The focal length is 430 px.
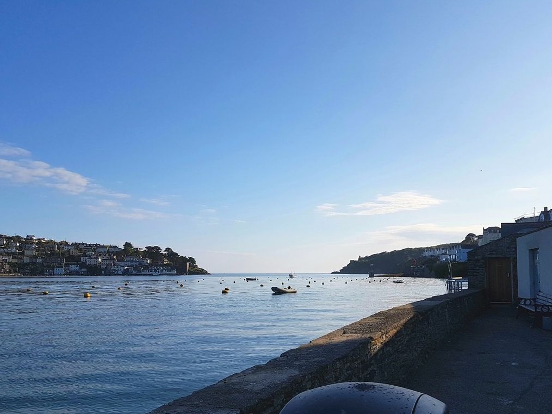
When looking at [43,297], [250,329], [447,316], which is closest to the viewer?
[447,316]

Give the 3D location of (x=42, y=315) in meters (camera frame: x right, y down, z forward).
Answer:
(-17.75, 8.29, 32.69)

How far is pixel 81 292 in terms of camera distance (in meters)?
67.6

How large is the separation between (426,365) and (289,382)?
5.07 m

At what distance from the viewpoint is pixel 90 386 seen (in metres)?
12.6

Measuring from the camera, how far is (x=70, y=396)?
11687 millimetres

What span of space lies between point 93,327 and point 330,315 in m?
16.0

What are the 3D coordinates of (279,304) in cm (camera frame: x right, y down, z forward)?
(34, 1005, 4435)

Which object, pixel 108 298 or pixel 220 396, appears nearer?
pixel 220 396

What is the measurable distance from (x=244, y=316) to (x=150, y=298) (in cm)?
2525

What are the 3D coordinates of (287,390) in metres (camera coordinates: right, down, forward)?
(0.10, 1.60, 3.76)

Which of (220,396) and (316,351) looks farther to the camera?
(316,351)

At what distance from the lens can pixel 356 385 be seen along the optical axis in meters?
2.34

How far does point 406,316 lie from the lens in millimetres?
7760

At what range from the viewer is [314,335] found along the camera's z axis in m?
21.1

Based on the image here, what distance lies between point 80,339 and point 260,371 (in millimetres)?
20521

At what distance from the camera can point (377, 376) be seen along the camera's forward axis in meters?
5.82

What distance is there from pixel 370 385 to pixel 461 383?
5286 millimetres

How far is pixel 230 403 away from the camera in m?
3.28

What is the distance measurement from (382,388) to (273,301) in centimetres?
4830

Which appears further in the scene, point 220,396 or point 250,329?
point 250,329

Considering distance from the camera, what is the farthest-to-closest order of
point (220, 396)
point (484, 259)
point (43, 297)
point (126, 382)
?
point (43, 297) > point (484, 259) > point (126, 382) > point (220, 396)

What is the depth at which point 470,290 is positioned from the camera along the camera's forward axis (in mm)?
16723
